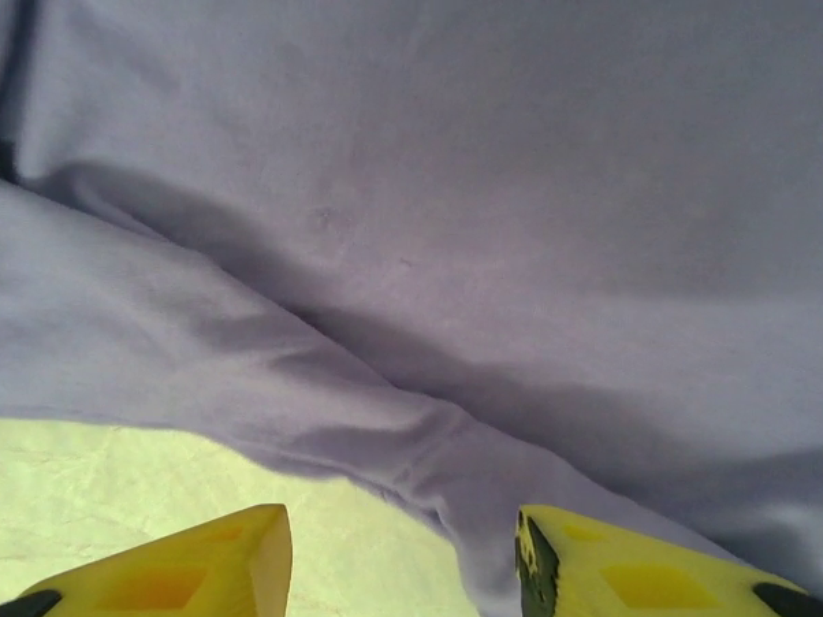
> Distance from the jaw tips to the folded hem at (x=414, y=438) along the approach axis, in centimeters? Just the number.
5.0
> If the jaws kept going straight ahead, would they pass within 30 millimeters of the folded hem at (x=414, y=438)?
yes
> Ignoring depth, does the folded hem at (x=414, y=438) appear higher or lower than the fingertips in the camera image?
higher
